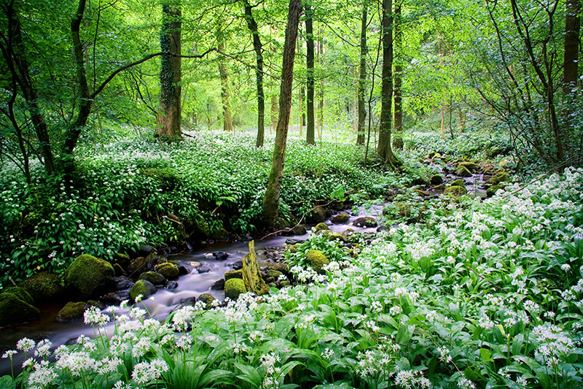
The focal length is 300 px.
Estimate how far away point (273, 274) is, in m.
6.33
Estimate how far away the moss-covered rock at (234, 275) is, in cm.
633.4
